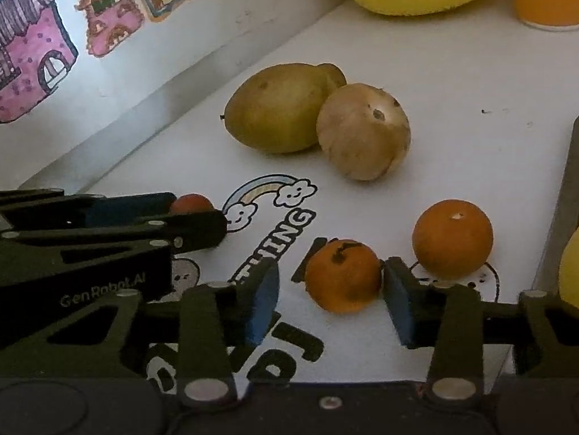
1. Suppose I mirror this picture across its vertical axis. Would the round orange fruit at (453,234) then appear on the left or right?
left
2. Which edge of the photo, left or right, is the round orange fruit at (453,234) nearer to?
right
